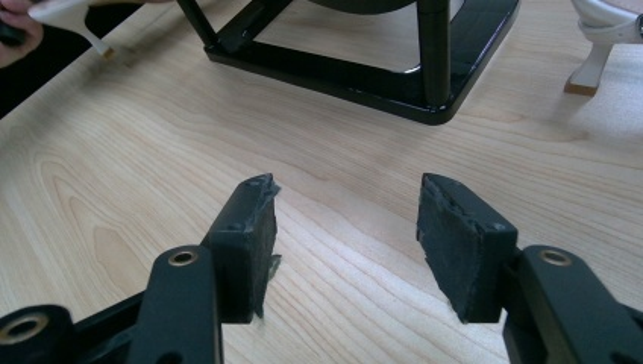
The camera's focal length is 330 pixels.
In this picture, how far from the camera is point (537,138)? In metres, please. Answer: 0.191 metres
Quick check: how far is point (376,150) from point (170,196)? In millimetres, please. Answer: 163 millimetres
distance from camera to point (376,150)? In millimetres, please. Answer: 222 millimetres
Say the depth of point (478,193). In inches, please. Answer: 7.3 inches
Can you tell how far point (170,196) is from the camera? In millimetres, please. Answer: 259 millimetres
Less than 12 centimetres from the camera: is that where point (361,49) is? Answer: no
